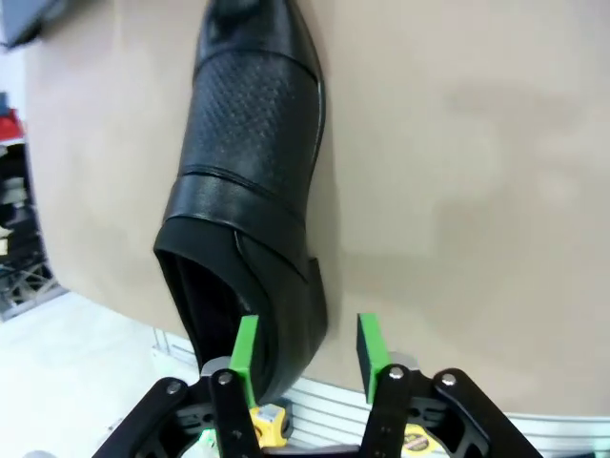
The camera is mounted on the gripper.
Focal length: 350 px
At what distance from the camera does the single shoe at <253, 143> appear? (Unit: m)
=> approx. 0.165 m
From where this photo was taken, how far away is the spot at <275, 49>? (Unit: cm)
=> approx. 16.7 cm
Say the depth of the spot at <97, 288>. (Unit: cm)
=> approx. 40.2 cm
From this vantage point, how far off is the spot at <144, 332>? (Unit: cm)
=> approx. 162.0 cm
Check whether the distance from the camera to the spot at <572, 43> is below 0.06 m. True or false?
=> false
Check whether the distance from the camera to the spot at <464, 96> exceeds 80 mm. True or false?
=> true
